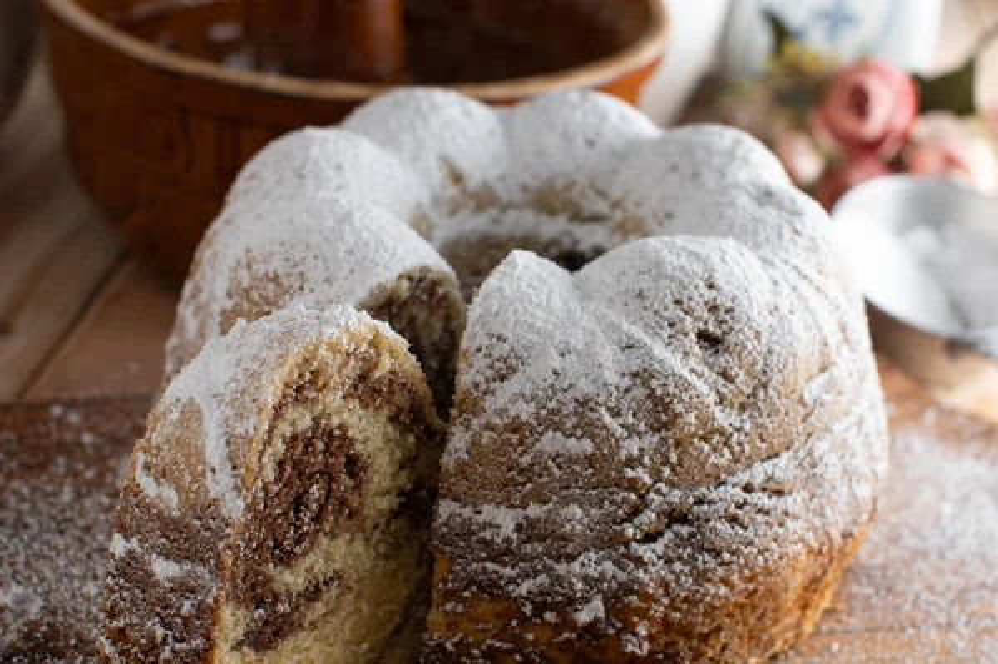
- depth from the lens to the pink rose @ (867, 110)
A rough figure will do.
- 33 in.
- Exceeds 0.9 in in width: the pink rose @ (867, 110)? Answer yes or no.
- Yes.
